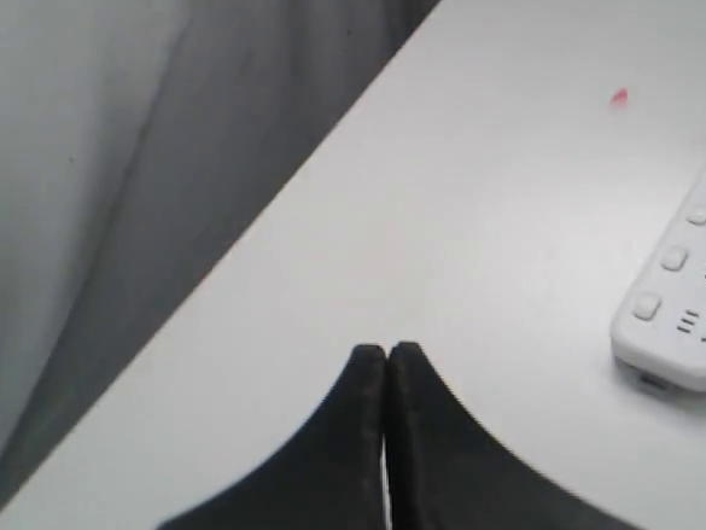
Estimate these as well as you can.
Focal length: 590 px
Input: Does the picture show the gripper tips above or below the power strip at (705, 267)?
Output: below
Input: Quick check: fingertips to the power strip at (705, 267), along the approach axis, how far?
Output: 269 millimeters
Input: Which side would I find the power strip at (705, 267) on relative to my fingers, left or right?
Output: right
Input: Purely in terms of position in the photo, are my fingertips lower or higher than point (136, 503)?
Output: higher
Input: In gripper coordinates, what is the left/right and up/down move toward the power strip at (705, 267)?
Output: right: 212 millimeters, down: 77 millimeters
